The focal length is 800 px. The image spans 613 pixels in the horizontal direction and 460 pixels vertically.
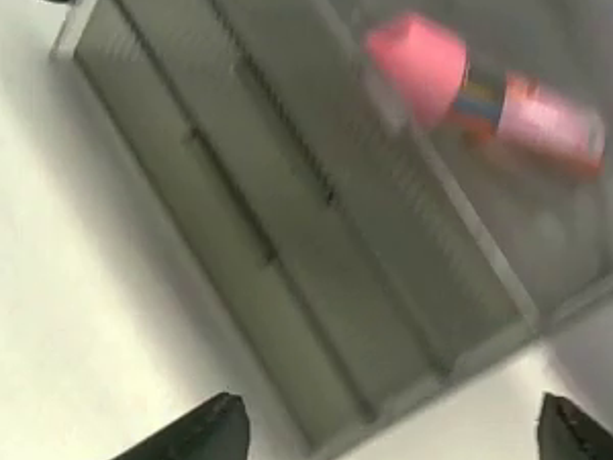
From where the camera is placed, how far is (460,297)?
0.990 feet

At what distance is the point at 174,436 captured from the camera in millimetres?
122

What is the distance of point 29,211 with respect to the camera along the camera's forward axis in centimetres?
38.3

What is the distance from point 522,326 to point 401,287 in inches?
2.15

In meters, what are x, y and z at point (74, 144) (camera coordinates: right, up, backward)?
(-0.111, 0.040, -0.416)

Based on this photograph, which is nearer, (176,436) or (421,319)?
(176,436)

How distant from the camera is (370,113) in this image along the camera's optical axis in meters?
0.308

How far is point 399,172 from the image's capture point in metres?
0.306

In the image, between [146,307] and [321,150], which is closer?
[321,150]

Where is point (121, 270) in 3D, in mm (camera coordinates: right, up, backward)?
(-85, -20, -389)

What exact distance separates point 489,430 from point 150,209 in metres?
0.227

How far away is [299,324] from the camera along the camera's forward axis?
1.210 ft

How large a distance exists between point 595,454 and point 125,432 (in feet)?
0.899

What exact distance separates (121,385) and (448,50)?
0.677ft

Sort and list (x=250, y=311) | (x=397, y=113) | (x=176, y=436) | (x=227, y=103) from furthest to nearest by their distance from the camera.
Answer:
(x=250, y=311), (x=227, y=103), (x=397, y=113), (x=176, y=436)

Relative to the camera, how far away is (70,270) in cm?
37.7

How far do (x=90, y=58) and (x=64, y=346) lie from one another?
0.513ft

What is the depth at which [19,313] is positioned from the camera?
353mm

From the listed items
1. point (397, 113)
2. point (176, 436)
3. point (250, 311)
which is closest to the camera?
point (176, 436)

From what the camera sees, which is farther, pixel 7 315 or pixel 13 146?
pixel 13 146

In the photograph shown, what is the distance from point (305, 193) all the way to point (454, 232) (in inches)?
2.87

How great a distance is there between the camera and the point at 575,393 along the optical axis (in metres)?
0.519

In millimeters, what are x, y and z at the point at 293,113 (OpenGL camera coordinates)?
(-4, 46, -336)
